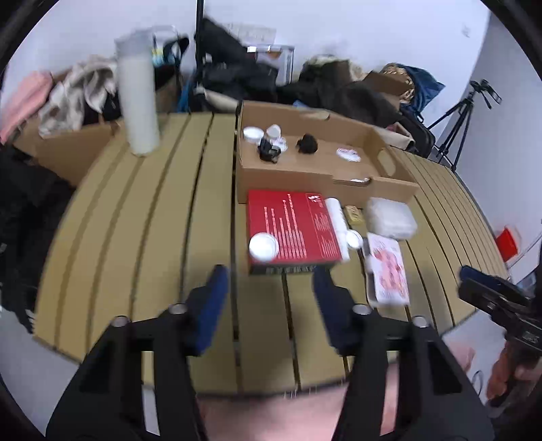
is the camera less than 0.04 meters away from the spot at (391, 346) no
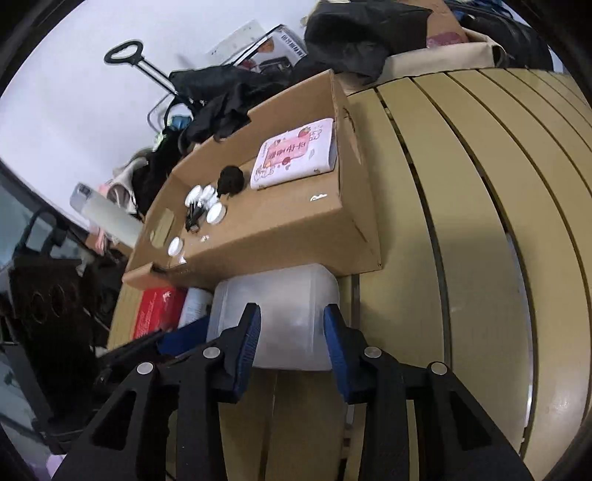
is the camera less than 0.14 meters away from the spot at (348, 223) yes
